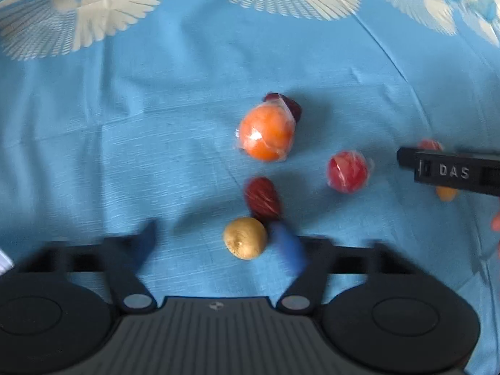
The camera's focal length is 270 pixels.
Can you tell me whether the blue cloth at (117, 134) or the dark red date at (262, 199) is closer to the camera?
The dark red date.

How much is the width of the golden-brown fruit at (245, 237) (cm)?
Approximately 2.6 cm.

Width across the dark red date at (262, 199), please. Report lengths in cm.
Approximately 2.1 cm.

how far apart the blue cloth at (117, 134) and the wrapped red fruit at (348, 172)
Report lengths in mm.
Approximately 173 mm.

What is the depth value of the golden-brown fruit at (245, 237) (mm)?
Approximately 150 mm.

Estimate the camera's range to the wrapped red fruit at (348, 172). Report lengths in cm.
Approximately 16.8 cm.

